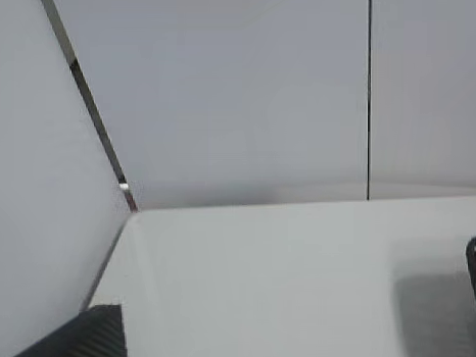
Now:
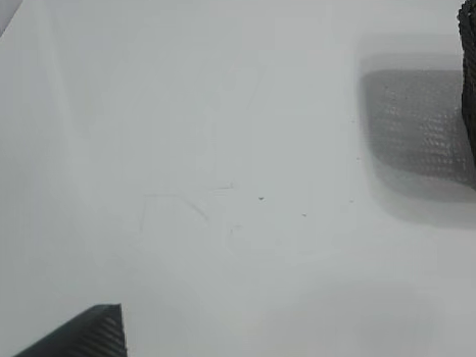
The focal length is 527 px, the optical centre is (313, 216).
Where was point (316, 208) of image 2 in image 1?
[346, 311]
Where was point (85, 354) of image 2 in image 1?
on the gripper
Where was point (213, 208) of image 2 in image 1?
[256, 311]
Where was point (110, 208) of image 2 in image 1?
[168, 311]
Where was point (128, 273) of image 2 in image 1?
out of view
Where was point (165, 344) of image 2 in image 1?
out of view
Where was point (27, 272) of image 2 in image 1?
out of view
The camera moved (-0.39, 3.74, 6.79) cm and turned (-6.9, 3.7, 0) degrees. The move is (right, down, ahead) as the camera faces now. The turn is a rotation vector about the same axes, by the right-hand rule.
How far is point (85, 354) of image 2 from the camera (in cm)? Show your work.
Match in image 1: it moves with the camera, so can't triangulate
Depth ≈ 9.3 cm
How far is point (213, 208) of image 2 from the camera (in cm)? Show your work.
Match in image 1: (256, 311)
Lens distortion: small
With the camera's turn undone = (256, 311) rotated by (6.9, -3.7, 0) degrees = (222, 247)
Parallax in y = 247 - 208 = 39 px
Pixels from centre = 247 - 216 = 31 px
Depth = (focal length · move down - pixels from centre · move ahead) / parallax = (527 · 3.74 - 31 · 6.79) / 39 = (1970.98 - 210.49) / 39 = 1760.49 / 39 = 45.1 cm
